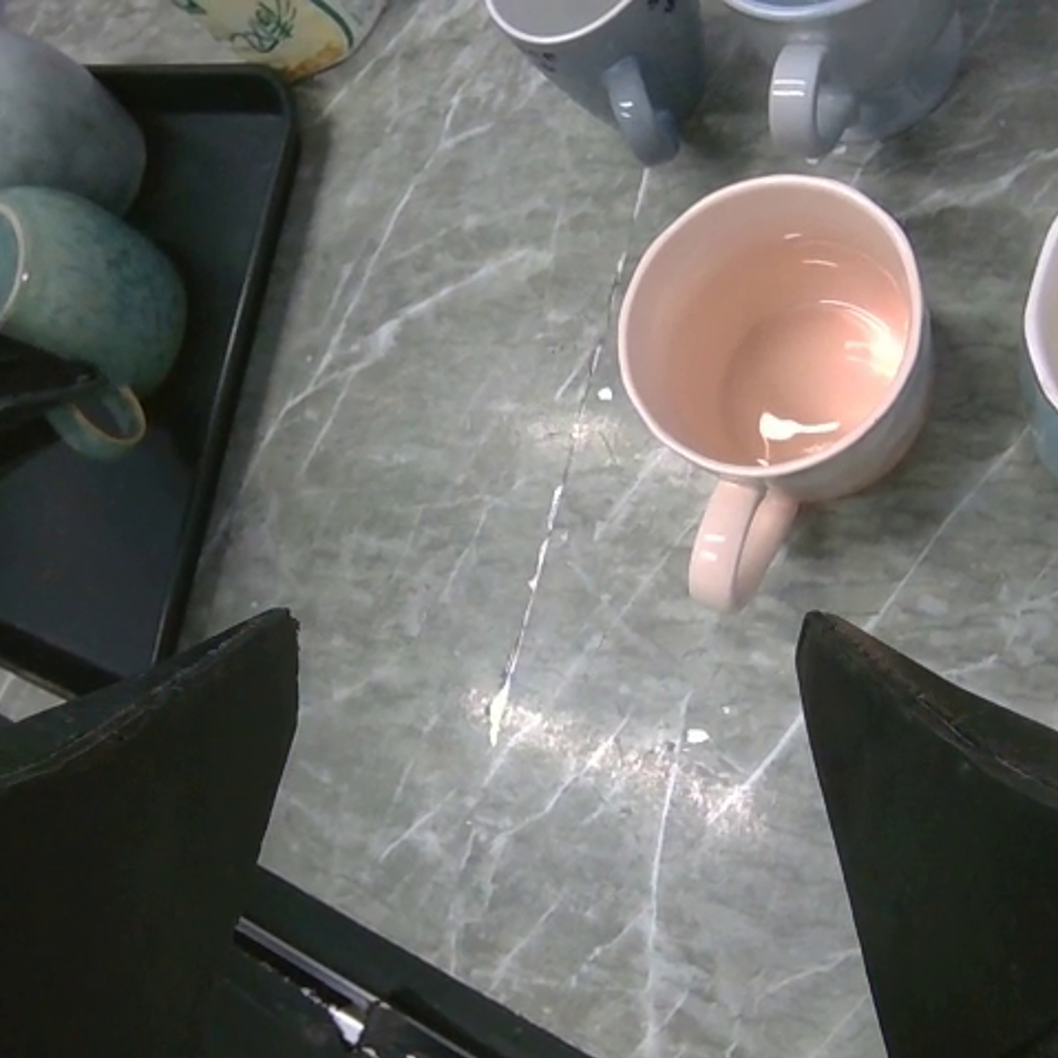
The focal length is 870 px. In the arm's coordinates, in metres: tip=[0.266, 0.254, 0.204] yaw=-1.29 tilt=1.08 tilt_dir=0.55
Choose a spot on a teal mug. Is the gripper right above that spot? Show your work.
Teal mug: pixel (38, 263)
Spot straight below the gripper: (799, 640)
Offset right in the picture ≈ -0.320 m
Offset up in the picture ≈ 0.171 m
Picture right, in the arm's axes = (cos(yaw), sin(yaw)) = (cos(-1.29), sin(-1.29)) = (0.277, -0.961)
Picture up, in the arm's axes = (-sin(yaw), cos(yaw)) = (0.961, 0.277)
Move = offset right × picture right + offset up × picture up = -0.320 × (0.277, -0.961) + 0.171 × (0.961, 0.277) = (0.076, 0.355) m
Target = tip + move = (0.266, 0.254) + (0.076, 0.355) = (0.342, 0.609) m
Distance to move = √(0.076² + 0.355²) = 0.363 m
Lined up (within 0.02 m)? 0.363 ≥ 0.02, so no
